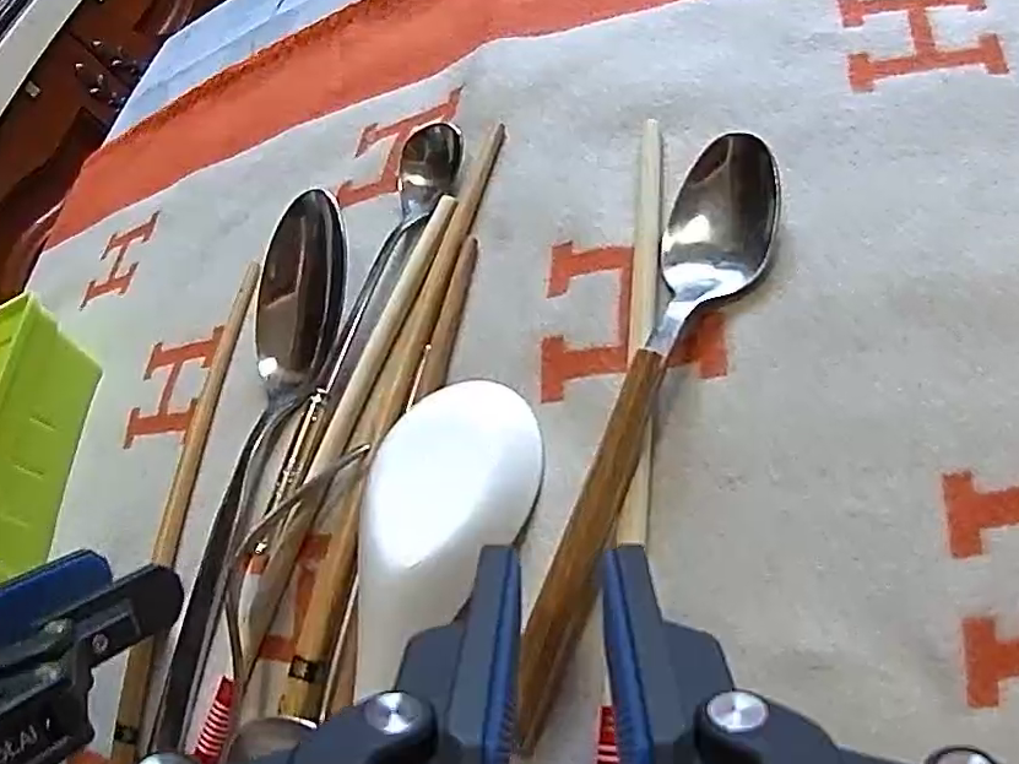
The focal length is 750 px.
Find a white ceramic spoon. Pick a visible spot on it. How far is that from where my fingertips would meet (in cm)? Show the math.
Where the fingertips would meet: at (565, 578), depth ≈ 12.9 cm
White ceramic spoon: at (456, 477), depth ≈ 15.8 cm
Ahead = object depth - fingertip depth = 15.8 - 12.9 = 2.9 cm
Right of the fingertips ≈ -2.3 cm
Down from the fingertips ≈ -1.4 cm
Total distance = √(ahead² + right² + down²) = √(2.9² + (-2.3)² + (-1.4)²) = 4.0 cm
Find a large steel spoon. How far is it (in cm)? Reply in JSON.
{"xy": [715, 250], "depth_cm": 16.6}
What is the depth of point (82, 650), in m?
0.154
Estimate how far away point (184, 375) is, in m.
0.247
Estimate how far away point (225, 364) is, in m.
0.237
